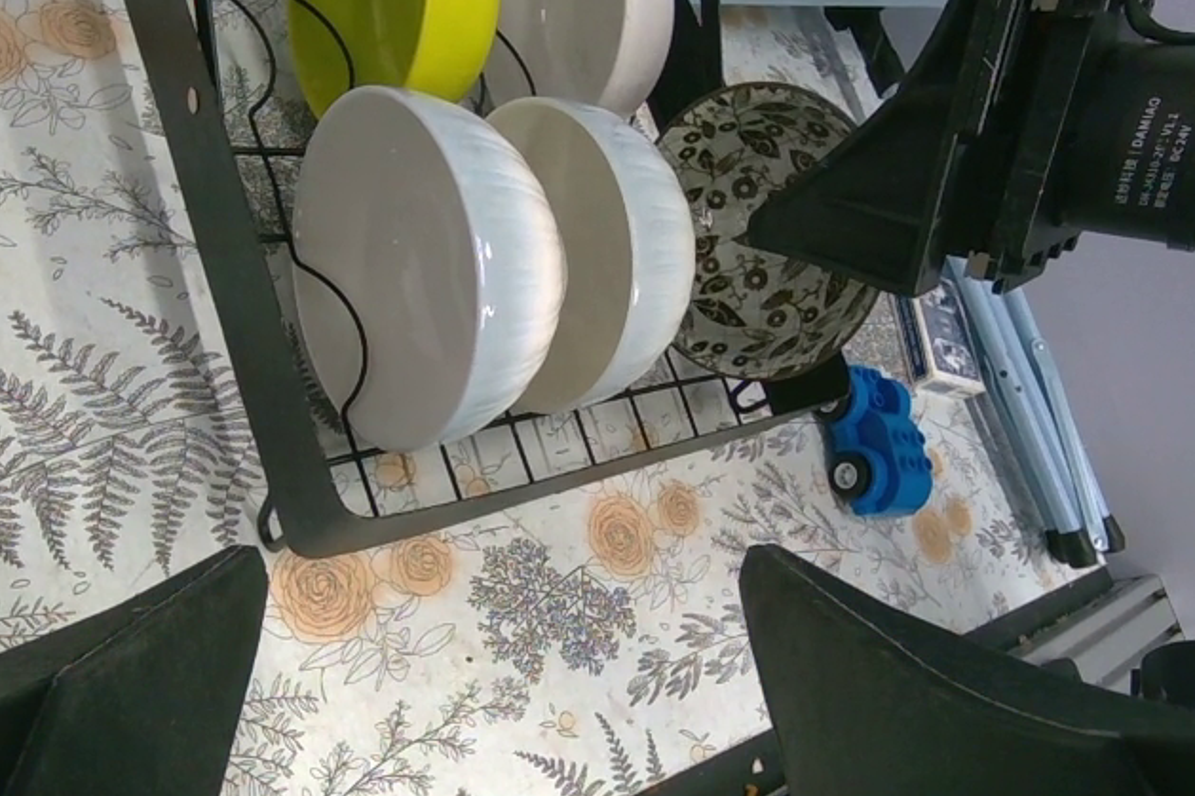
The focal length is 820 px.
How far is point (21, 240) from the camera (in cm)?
28.2
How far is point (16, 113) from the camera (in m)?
0.295
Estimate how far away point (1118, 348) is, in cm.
69.4
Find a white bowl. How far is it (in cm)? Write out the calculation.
Location: (424, 223)
Edges: (379, 88), (484, 423)
Span in pixels = √((484 − 379)² + (423 − 88)²) = 351 px
Actual span ≈ 10.7 cm
Distance from the camera = focal length × actual span ÷ span in pixels = 820 × 10.7 ÷ 351 = 25.0 cm
